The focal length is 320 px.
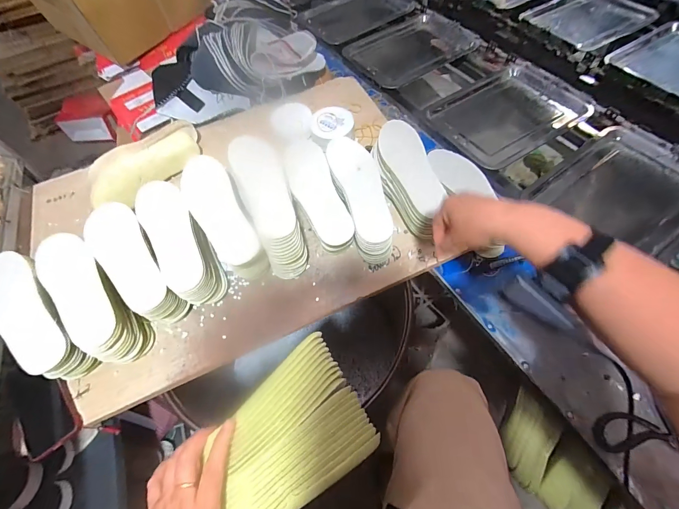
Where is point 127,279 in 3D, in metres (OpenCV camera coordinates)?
(-0.349, 0.041, 0.527)

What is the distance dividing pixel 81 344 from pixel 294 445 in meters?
0.379

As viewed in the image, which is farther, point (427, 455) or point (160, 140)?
point (160, 140)

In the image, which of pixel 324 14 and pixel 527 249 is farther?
pixel 324 14

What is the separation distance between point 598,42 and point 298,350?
51.01 inches

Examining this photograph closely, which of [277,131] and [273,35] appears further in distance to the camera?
[273,35]

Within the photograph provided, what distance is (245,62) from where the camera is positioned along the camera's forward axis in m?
0.798

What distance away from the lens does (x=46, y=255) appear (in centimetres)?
55.0

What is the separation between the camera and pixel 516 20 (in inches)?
41.77

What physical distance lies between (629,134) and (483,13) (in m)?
0.678

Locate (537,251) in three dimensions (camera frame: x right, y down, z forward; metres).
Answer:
(0.202, -0.003, 0.327)

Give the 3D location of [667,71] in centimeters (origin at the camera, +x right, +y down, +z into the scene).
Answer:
(94.8, -52.9, 92.6)

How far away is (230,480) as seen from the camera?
34.1 centimetres

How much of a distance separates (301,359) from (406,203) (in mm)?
367

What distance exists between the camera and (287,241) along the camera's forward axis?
21.12 inches

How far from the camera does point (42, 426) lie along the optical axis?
0.571m

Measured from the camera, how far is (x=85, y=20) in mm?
1028

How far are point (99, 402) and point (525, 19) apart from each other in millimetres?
1530

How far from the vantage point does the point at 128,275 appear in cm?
53.1

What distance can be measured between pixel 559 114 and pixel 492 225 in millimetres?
691

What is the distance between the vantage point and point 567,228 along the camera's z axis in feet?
1.028

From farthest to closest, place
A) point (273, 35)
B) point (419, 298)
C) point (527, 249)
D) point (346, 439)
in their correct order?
point (419, 298) > point (273, 35) > point (346, 439) > point (527, 249)

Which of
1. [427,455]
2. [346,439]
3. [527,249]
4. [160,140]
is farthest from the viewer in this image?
[160,140]
